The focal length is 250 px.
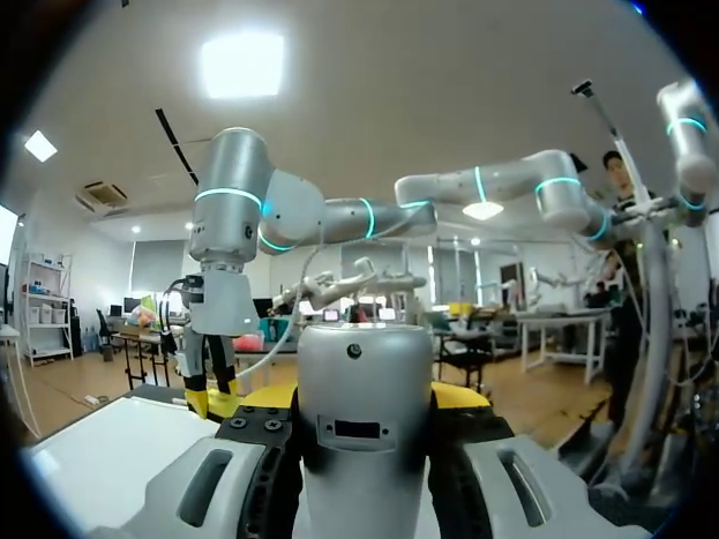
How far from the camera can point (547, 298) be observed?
10.471 ft

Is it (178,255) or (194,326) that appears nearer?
(194,326)

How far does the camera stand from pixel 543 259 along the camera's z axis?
12.570ft

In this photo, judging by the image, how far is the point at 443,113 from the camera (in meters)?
1.854

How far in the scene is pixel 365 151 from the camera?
252.7 cm

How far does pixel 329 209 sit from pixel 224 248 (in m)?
0.257

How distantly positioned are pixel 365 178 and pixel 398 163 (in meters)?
0.542

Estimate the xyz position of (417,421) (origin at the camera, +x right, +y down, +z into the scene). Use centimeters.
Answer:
(1.9, 5.2, 7.1)

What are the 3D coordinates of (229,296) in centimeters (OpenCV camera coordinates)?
(-15.4, 3.0, 25.8)

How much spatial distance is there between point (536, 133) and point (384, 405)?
2993 mm

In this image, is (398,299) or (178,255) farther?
(178,255)

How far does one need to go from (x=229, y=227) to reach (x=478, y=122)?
253.6cm

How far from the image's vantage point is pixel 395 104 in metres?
1.795

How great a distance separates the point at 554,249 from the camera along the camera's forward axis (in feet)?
11.335

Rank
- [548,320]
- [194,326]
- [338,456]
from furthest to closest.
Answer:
[548,320], [194,326], [338,456]

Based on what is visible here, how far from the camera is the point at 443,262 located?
4.802 metres

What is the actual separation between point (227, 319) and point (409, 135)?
8.320ft

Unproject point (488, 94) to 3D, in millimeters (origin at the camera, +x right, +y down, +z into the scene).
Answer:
(1090, -1543, 1489)

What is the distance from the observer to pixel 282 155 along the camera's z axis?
2462mm

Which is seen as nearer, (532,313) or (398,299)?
(398,299)

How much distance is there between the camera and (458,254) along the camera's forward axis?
4.802m

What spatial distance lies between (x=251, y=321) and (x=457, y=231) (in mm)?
4963

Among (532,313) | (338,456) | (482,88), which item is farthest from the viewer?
(532,313)
